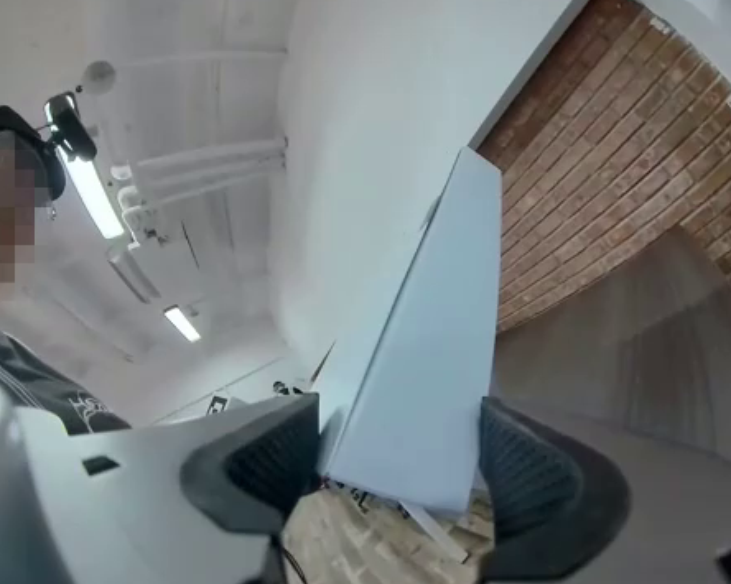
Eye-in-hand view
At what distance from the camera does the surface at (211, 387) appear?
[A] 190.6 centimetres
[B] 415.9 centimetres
[B]
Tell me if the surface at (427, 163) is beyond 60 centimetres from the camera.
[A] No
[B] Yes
[B]
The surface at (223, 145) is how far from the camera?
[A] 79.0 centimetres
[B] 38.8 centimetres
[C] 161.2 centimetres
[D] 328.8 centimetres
[C]
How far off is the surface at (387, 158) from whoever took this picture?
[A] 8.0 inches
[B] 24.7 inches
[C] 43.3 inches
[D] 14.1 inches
[C]
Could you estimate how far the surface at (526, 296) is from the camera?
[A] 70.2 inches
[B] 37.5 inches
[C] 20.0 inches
[B]
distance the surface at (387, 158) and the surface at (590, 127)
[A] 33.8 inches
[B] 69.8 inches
[A]
